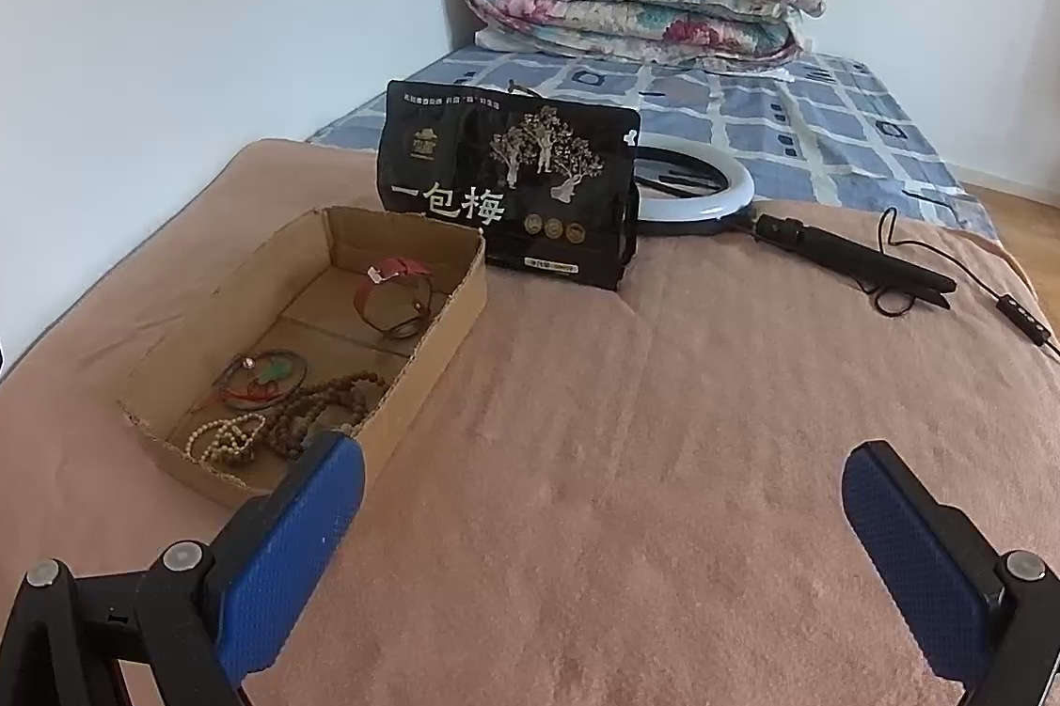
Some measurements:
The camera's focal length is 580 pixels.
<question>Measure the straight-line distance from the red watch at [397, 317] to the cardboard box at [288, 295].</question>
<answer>101 mm</answer>
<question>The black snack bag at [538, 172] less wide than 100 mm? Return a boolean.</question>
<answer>False</answer>
